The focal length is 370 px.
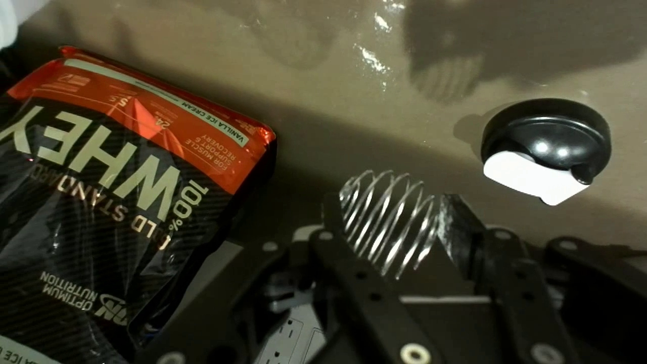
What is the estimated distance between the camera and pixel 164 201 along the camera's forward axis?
0.38 metres

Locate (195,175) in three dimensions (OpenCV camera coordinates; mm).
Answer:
(-135, -8, 385)

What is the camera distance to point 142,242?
0.36 meters

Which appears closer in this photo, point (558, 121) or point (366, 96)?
point (558, 121)

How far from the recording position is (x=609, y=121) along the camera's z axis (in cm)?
28.7

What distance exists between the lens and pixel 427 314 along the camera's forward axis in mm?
92

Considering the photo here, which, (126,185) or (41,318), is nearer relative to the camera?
(41,318)

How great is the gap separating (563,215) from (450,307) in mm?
369

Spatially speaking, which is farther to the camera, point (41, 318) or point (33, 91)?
point (33, 91)

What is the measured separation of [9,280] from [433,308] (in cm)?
39.0

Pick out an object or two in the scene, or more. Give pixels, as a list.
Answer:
- round wire coil (389, 225)

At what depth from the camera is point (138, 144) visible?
1.263ft

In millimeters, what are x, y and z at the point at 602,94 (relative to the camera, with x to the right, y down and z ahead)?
(203, -65, 272)

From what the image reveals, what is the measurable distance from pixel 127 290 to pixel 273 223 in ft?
0.71

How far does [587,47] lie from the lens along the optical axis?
0.819ft

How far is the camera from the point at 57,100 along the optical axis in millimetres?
383

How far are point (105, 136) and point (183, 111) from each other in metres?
0.08

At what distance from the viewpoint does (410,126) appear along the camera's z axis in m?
0.36
